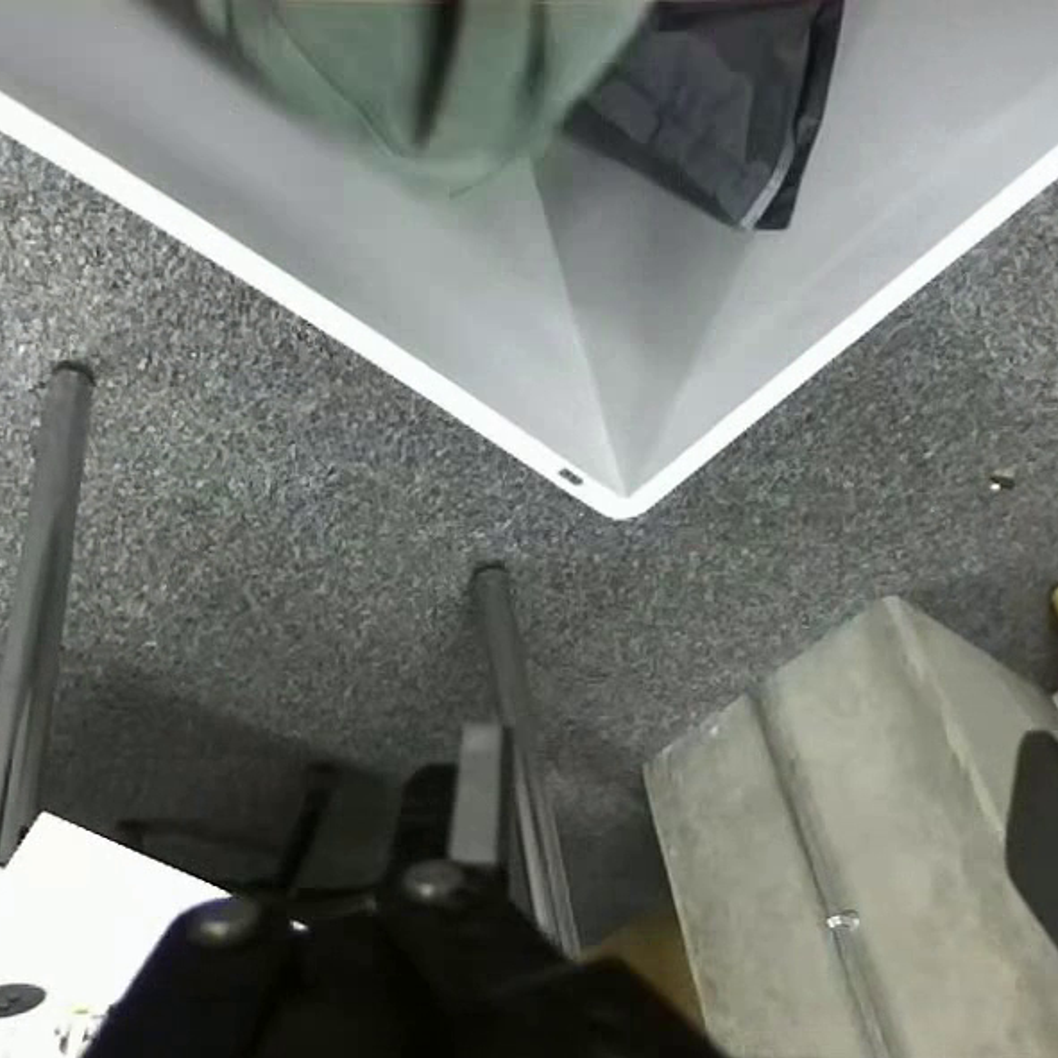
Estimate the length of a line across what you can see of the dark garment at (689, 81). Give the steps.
Actual size: about 12.7 cm
Edge pixels: (618, 59), (821, 123)
Size in the image = sqrt((821 - 618)^2 + (123 - 59)^2) = 213 px
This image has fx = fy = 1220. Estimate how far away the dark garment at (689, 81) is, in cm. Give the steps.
Depth = focal length * actual size / size in the image = 1220 * 12.7 / 213 = 72.7 cm
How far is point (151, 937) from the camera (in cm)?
108.3
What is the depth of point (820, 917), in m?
1.918
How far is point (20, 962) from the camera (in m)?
1.068
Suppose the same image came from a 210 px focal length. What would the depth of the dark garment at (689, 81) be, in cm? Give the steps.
Depth = focal length * actual size / size in the image = 210 * 12.7 / 213 = 12.5 cm
